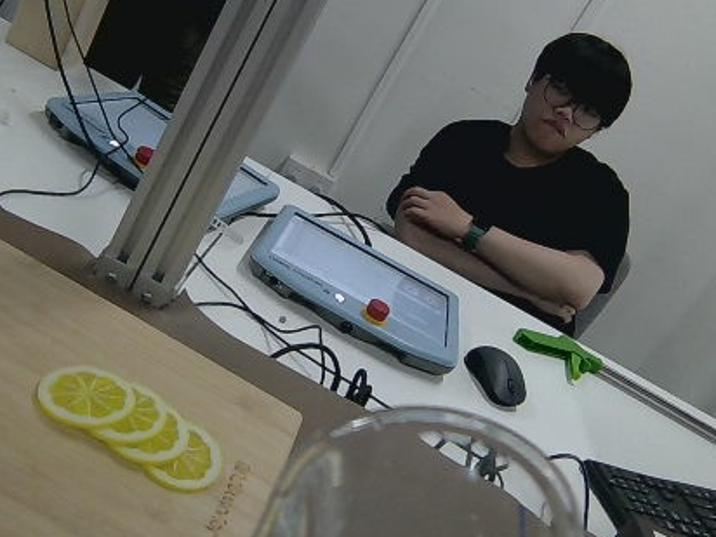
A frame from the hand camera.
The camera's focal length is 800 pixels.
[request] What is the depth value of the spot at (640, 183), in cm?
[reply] 251 centimeters.
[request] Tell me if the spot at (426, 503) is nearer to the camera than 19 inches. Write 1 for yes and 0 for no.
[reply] 1
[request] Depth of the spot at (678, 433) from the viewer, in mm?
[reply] 1294 millimeters.
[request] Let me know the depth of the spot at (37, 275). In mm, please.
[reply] 591 millimeters.
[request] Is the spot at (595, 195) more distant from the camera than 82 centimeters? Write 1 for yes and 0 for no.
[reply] 1
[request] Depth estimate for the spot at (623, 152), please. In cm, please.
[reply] 248 centimeters.
